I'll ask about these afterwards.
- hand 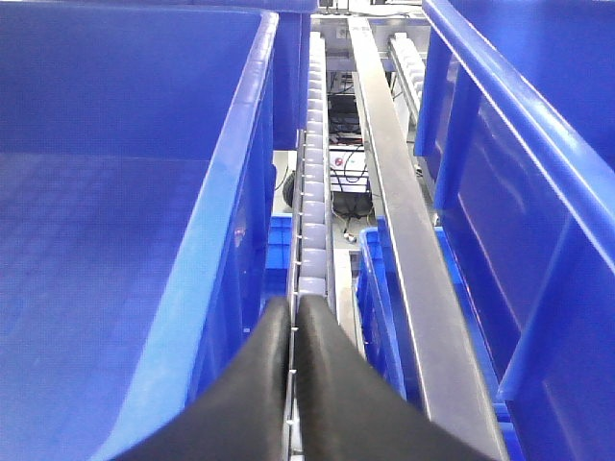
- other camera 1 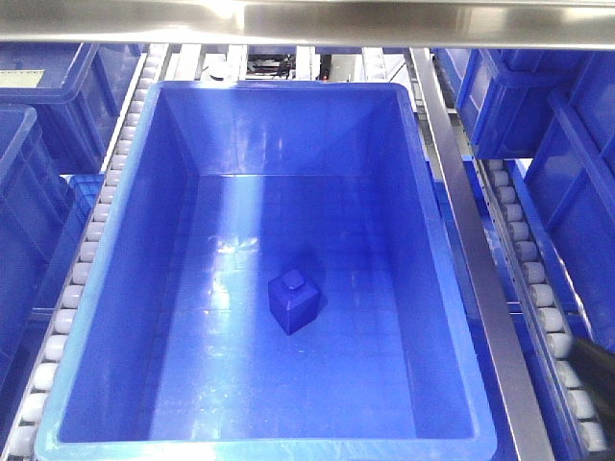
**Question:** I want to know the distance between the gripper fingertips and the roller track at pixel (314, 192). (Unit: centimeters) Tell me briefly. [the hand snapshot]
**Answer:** The roller track at pixel (314, 192) is 38.6 centimeters away.

